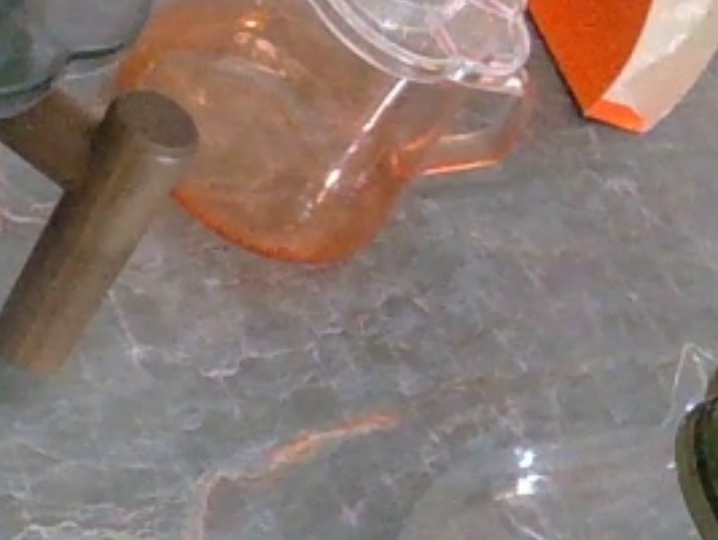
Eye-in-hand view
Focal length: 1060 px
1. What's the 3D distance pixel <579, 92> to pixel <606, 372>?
16.0cm.
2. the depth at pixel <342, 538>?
30.3cm.
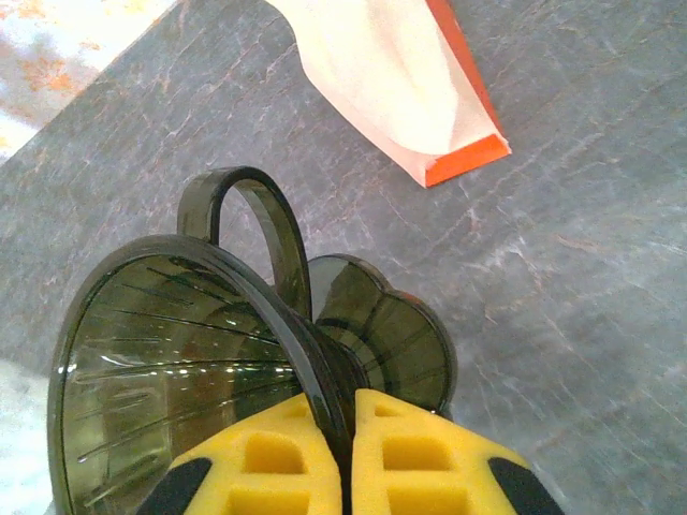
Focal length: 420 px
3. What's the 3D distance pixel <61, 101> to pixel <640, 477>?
65.3cm.
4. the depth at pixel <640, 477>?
18.8cm.
